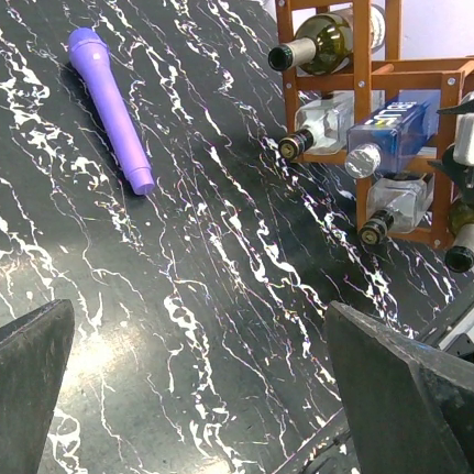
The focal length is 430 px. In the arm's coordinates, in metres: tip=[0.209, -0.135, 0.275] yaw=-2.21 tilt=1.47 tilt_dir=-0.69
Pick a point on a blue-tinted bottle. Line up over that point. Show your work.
Blue-tinted bottle: pixel (386, 140)
Spot straight below the gripper: (56, 441)
Offset right in the picture ≈ 0.272 m
Offset up in the picture ≈ 0.309 m
Picture right, in the arm's axes = (cos(yaw), sin(yaw)) = (cos(-2.21), sin(-2.21)) = (-0.597, -0.803)
Picture up, in the arm's axes = (-sin(yaw), cos(yaw)) = (0.803, -0.597)
Move = offset right × picture right + offset up × picture up = 0.272 × (-0.597, -0.803) + 0.309 × (0.803, -0.597) = (0.086, -0.403) m
Goal = tip + move = (0.209, -0.135) + (0.086, -0.403) = (0.295, -0.538) m
Length of the move = √(0.086² + (-0.403)²) = 0.412 m
Already lined up (within 0.02 m)? 0.412 ≥ 0.02, so no
